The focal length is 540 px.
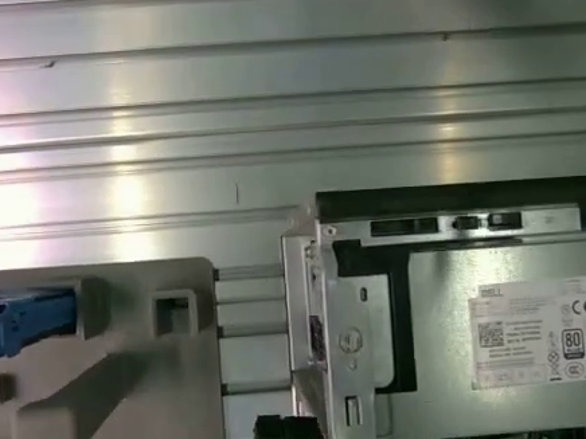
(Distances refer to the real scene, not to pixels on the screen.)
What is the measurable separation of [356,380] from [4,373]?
258mm

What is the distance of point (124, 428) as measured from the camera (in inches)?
13.56

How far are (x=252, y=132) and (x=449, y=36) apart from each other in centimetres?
15.8

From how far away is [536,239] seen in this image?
8.94 inches

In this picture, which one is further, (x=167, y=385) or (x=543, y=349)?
(x=167, y=385)

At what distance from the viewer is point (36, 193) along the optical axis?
35.8cm

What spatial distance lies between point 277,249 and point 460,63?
0.186 metres

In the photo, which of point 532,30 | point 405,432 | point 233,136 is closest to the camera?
point 405,432

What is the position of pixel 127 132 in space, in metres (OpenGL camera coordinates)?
(-0.116, 0.061, -0.366)

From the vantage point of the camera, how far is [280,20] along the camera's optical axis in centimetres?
38.2

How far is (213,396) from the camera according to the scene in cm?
35.4

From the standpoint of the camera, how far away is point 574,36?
1.324ft

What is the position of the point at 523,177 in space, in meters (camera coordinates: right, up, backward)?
(0.162, 0.029, -0.391)

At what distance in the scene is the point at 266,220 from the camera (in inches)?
14.60

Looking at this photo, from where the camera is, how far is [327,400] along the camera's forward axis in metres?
0.203

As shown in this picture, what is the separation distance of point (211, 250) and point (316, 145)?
104 millimetres

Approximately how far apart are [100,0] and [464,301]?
317mm

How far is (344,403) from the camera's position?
0.656 ft

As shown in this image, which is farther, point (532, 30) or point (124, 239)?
point (532, 30)

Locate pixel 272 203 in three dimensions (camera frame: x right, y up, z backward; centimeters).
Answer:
(-1.5, 1.1, -37.2)

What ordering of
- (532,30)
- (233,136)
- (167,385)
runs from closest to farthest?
(167,385)
(233,136)
(532,30)

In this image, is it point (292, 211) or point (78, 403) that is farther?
point (292, 211)

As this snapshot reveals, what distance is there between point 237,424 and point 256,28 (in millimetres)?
277
